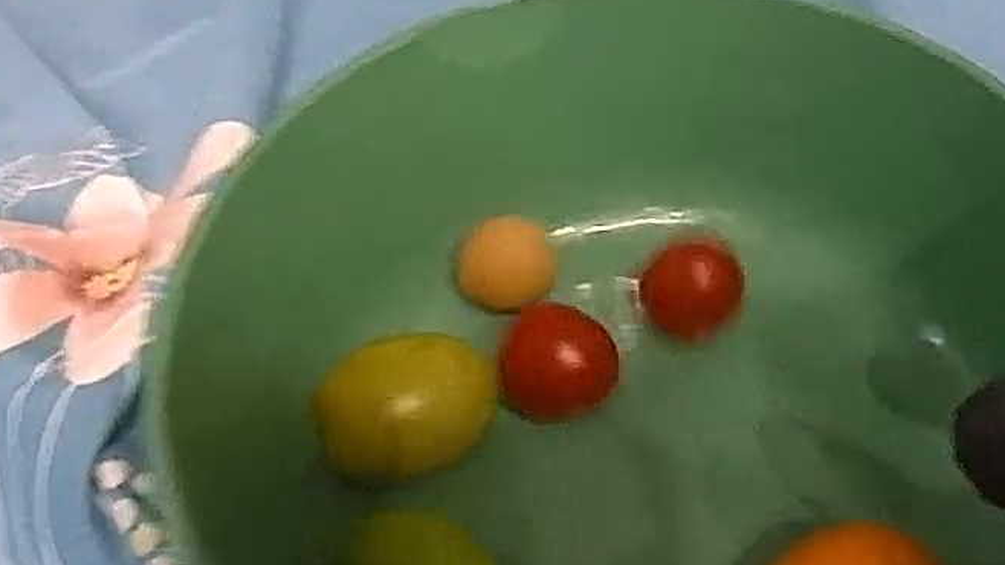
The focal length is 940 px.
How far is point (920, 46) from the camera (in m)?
0.199
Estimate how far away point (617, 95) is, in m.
0.242
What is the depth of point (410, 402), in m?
0.217
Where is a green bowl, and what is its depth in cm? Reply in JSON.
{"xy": [909, 222], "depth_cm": 22.5}
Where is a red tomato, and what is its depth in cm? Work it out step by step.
Position in the image: (553, 359)
Edges: (498, 362), (619, 362)
Apparent span = 619 - 498 = 121 px
Real span ≈ 3.0 cm
Depth = focal length × real span / apparent span = 940 × 3.0 / 121 = 23.3 cm
